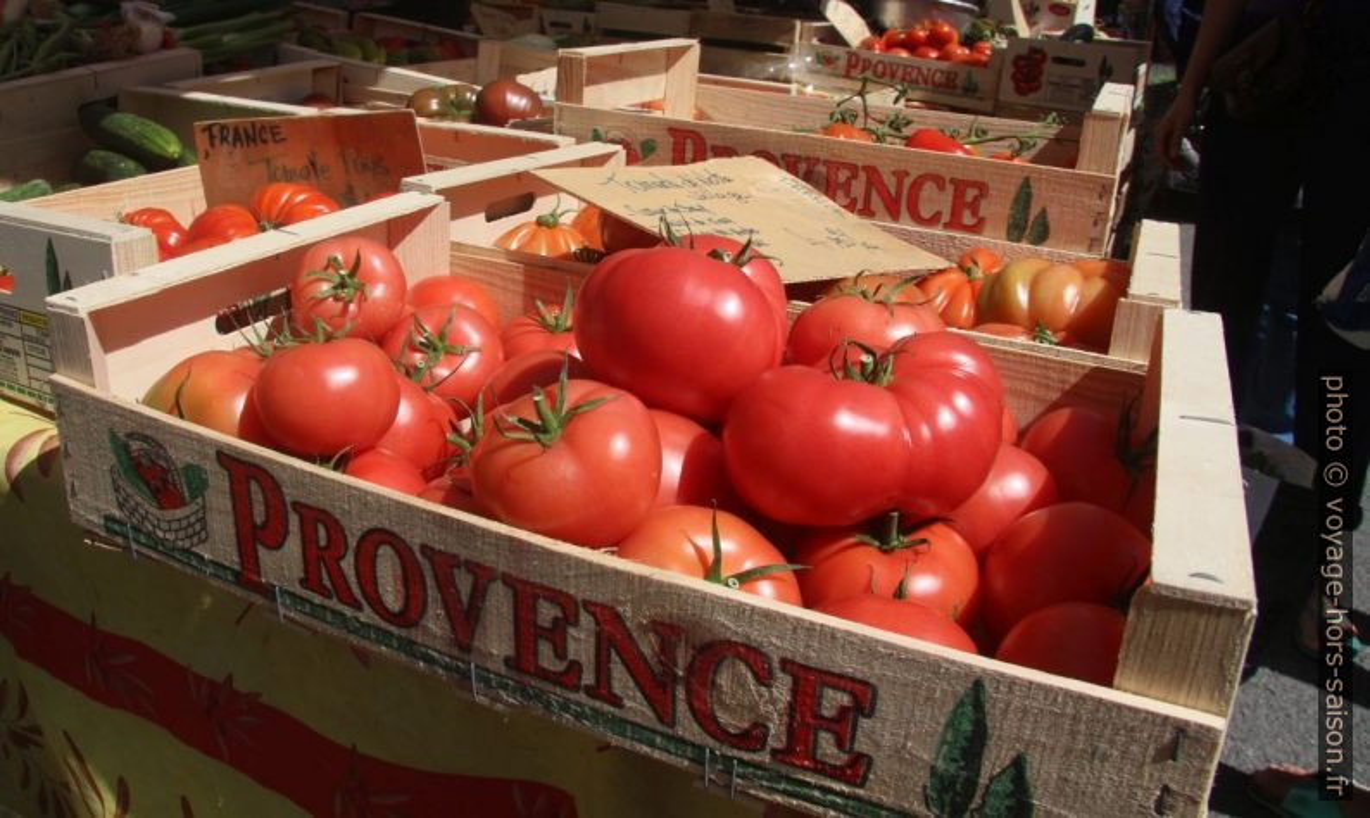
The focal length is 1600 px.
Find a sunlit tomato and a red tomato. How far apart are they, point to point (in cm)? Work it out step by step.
Sunlit tomato: pixel (675, 328), depth ~ 66.3 cm
Red tomato: pixel (868, 434), depth ~ 61.7 cm
Offset in the image plane ~ 8.6 cm
Depth offset = 66.3 - 61.7 = 4.6 cm
Straight-line distance = sqrt(offset in the image plane**2 + depth offset**2) = sqrt(8.6**2 + 4.6**2) = 9.8 cm
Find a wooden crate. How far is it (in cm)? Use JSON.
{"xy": [706, 634], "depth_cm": 55.7}
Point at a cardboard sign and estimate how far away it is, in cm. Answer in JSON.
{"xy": [747, 213], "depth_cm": 89.5}
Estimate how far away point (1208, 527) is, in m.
0.530
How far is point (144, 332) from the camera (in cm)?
73.1
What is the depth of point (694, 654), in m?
0.562
